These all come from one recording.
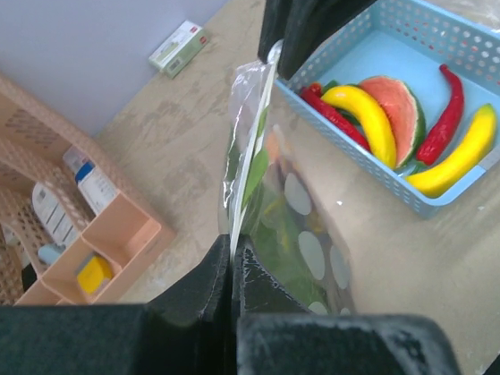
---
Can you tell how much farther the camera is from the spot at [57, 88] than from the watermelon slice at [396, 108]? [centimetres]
About 15.8cm.
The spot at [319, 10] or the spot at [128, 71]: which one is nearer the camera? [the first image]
The spot at [319, 10].
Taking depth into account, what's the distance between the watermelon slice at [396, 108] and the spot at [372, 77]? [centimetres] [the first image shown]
About 6.7cm.
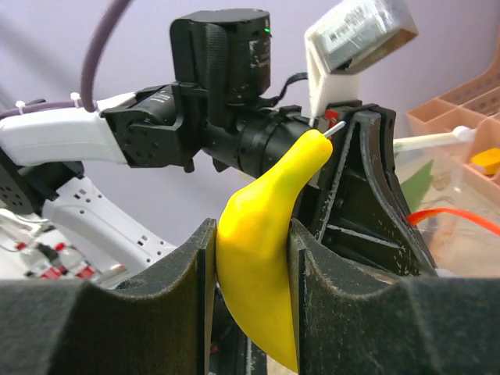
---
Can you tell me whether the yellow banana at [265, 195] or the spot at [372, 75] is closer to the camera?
The yellow banana at [265, 195].
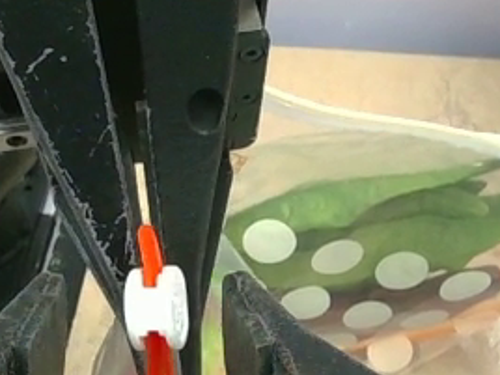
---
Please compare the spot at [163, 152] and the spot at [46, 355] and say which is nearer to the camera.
The spot at [46, 355].
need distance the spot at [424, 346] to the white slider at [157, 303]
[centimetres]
About 39.1cm.
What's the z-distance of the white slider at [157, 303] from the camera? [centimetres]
About 14.3cm.
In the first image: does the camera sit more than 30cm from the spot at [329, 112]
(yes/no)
Yes.
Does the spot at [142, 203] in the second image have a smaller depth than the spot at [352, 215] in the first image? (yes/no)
No.
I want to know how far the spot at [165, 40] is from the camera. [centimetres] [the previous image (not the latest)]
About 56.6cm.
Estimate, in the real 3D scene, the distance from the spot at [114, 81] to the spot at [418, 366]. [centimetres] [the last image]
About 43.2cm.
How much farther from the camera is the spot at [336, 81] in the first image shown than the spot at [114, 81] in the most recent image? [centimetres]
38.9cm.
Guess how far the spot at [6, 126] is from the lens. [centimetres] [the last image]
About 19.8cm.
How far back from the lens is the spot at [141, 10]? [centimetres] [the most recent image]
About 13.4cm.
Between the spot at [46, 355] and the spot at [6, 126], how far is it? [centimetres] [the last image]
About 10.3cm.
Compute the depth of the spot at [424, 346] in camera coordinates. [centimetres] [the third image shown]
About 50.2cm.
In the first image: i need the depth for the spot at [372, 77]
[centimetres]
About 49.1cm.
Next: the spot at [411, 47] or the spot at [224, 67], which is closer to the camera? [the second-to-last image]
The spot at [224, 67].
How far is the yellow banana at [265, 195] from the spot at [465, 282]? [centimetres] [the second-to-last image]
About 9.2cm.
